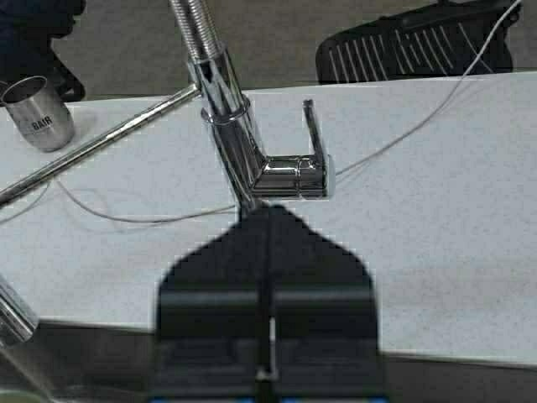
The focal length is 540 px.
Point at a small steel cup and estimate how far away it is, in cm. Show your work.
Location: (38, 113)
Endpoints: (15, 125), (59, 98)
Size in pixels = √((59 − 15)² + (125 − 98)²) = 52 px
Actual size ≈ 7.8 cm
Depth = focal length × actual size ÷ size in pixels = 540 × 7.8 ÷ 52 = 81.0 cm
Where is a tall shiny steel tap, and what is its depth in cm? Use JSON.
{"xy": [244, 151], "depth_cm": 42.3}
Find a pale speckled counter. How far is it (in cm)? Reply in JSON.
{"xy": [435, 219], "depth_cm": 60.5}
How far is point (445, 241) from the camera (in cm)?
58.1
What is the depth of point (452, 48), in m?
1.347
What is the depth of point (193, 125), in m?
0.825
